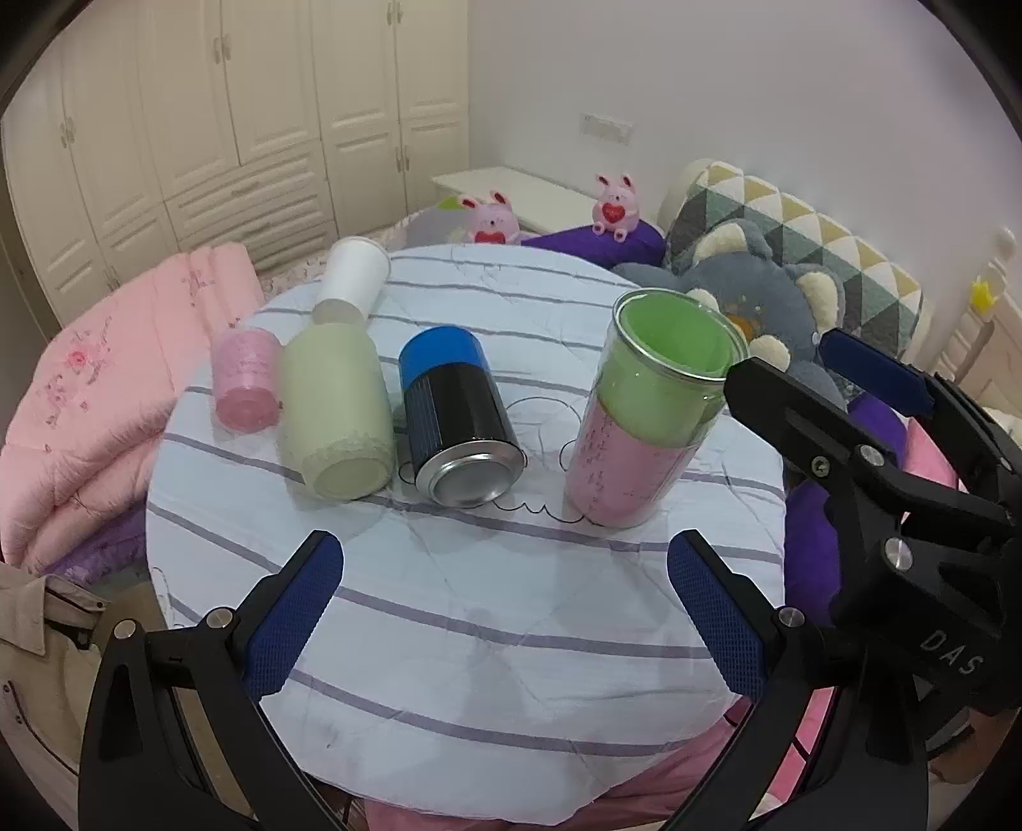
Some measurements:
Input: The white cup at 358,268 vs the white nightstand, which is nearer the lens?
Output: The white cup.
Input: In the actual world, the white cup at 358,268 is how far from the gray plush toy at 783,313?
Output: 75.2 centimeters.
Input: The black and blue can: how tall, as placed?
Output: 5.7 centimeters.
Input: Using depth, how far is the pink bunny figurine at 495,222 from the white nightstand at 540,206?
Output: 73.0 centimeters.
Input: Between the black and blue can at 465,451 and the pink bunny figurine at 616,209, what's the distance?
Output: 83.9 centimeters.
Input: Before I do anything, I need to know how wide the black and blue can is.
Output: 5.9 centimeters.
